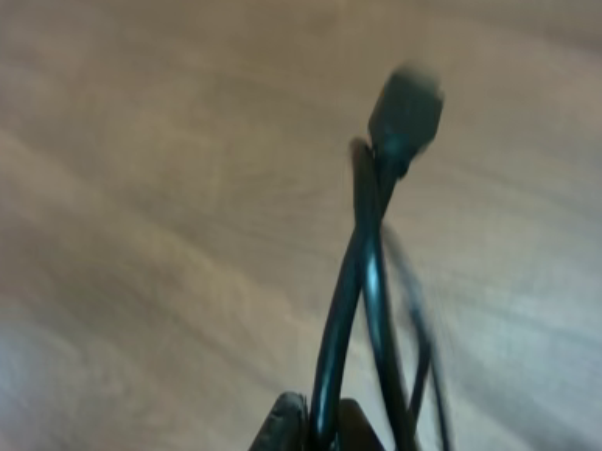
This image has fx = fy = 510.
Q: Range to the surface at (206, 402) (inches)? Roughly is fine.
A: Roughly 20 in.
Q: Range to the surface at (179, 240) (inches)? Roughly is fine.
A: Roughly 23 in.
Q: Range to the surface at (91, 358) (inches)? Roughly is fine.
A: Roughly 22 in.
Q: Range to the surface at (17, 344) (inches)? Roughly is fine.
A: Roughly 24 in.
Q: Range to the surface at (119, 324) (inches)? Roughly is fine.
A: Roughly 22 in.
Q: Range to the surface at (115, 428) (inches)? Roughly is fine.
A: Roughly 21 in.
